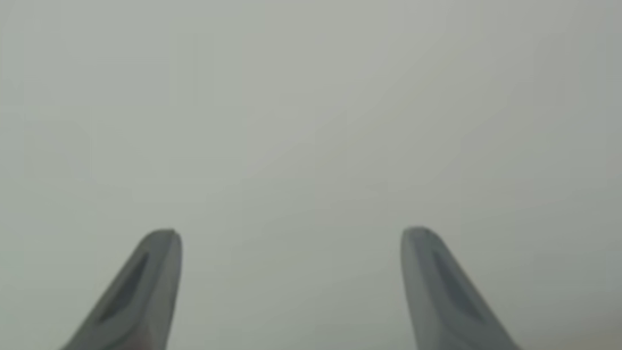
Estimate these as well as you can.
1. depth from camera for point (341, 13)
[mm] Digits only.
531
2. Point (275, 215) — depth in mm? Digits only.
566
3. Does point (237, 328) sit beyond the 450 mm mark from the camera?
Yes.
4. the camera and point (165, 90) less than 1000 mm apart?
Yes.
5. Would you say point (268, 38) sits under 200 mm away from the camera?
No.
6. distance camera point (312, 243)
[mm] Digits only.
577
